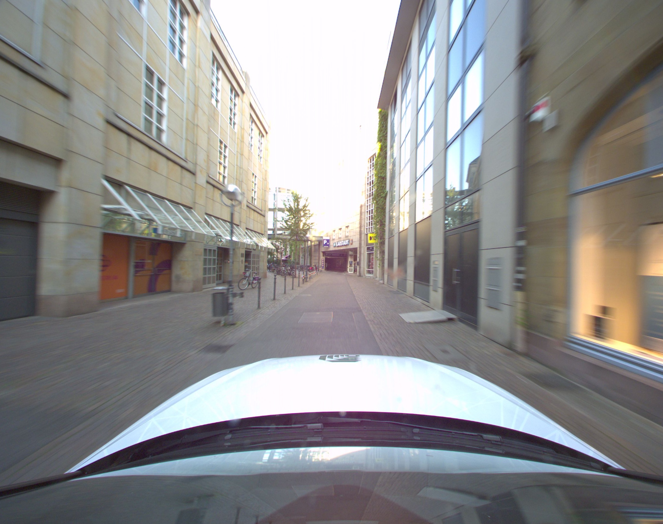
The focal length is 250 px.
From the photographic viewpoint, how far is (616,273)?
13.0 ft

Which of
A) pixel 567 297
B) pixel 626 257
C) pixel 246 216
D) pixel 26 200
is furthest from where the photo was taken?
pixel 246 216

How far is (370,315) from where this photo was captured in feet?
23.8

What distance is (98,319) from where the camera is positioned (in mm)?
6185

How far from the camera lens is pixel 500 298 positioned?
181 inches

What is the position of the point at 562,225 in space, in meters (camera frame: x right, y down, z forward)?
(3.33, -0.51, 3.65)

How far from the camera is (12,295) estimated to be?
578 cm

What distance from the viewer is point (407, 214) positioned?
37.0ft

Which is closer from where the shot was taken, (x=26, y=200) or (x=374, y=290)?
(x=26, y=200)

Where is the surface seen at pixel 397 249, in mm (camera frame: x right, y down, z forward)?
(3326, -606, 13551)

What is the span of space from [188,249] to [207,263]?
1993 millimetres

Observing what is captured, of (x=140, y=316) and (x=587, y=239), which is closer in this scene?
(x=587, y=239)

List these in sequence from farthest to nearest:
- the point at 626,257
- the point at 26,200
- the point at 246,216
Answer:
1. the point at 246,216
2. the point at 26,200
3. the point at 626,257

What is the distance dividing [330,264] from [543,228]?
44235mm

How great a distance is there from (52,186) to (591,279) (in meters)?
11.4

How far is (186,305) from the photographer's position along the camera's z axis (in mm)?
8719

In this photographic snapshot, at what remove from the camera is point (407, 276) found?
36.8 feet

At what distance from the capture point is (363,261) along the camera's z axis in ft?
88.0

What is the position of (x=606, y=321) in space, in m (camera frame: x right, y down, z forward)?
(3.96, 0.89, 3.63)

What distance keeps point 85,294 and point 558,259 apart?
1048cm

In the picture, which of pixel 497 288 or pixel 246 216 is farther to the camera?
pixel 246 216

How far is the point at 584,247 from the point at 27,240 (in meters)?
11.4

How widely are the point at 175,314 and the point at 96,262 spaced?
2.57 meters
